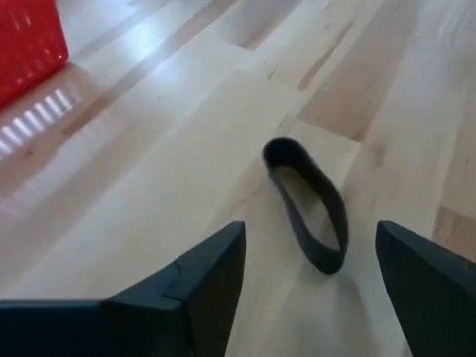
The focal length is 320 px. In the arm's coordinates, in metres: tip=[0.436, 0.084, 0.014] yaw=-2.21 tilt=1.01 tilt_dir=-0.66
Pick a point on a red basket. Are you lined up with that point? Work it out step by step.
Red basket: pixel (16, 41)
Going straight down, the gripper lands at: (310, 261)
Gap right in the image: about -0.147 m
Gap up in the image: about 0.104 m
Image right, in the arm's axes = (cos(yaw), sin(yaw)) = (cos(-2.21), sin(-2.21)) = (-0.597, -0.803)
Image up, in the arm's axes = (-sin(yaw), cos(yaw)) = (0.803, -0.597)
Move = gap right * image right + gap up * image up = -0.147 * (-0.597, -0.803) + 0.104 * (0.803, -0.597) = (0.171, 0.056) m
New position = tip + move = (0.436, 0.084) + (0.171, 0.056) = (0.607, 0.140) m
Length of the move = sqrt(0.171^2 + 0.056^2) = 0.180 m
Lined up (within 0.02 m)? 0.180 >= 0.02, so no
